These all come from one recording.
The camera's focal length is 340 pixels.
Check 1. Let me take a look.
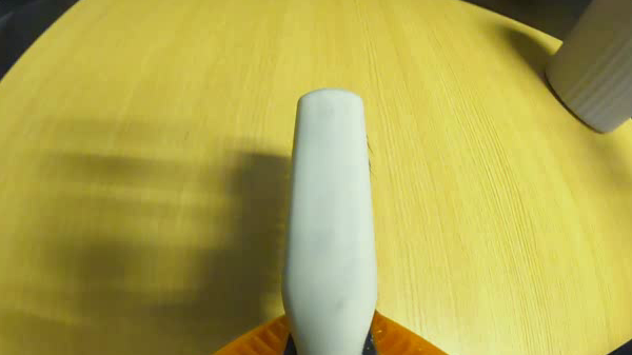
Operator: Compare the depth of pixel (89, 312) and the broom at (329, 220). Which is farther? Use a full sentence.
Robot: Checking pixel (89, 312) against the broom at (329, 220), the farther from the camera turns out to be pixel (89, 312).
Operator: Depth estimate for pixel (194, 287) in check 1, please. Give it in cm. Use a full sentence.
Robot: As far as I can tell, pixel (194, 287) in check 1 is 20.1 cm from the camera.
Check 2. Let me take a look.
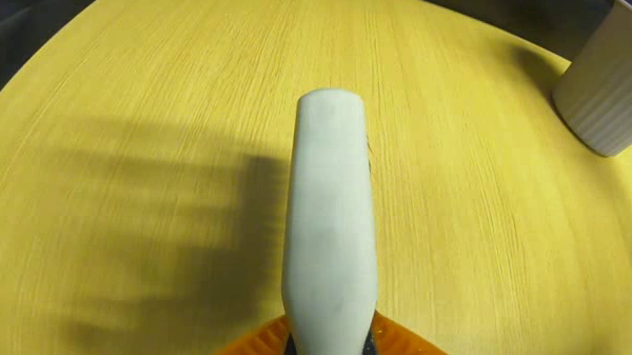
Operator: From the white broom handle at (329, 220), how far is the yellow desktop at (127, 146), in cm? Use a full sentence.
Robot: The white broom handle at (329, 220) and the yellow desktop at (127, 146) are 22.1 cm apart.
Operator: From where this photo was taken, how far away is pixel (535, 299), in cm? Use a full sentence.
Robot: The estimated depth of pixel (535, 299) from the camera is 25.7 cm.
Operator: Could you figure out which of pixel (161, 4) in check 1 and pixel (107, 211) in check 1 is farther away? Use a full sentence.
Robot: Of pixel (161, 4) in check 1 and pixel (107, 211) in check 1, the one sitting further away is pixel (161, 4) in check 1.
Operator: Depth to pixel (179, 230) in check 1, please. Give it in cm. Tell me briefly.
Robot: The depth at pixel (179, 230) in check 1 is 22.0 cm.
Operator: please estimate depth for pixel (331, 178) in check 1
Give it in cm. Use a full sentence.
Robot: From where the picture was taken, pixel (331, 178) in check 1 is about 12.9 cm away.
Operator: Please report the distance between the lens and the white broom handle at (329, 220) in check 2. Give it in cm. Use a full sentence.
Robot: As far as I can tell, the white broom handle at (329, 220) in check 2 is 12.2 cm from the camera.
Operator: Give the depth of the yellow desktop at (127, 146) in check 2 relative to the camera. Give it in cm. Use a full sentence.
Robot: Measured from the camera, the yellow desktop at (127, 146) in check 2 is 25.9 cm away.
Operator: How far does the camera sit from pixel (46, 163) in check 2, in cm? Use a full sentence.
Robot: Along the camera's viewing axis, pixel (46, 163) in check 2 is 22.8 cm out.
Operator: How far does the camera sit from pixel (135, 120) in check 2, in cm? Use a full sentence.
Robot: The camera sees pixel (135, 120) in check 2 at a depth of 27.5 cm.
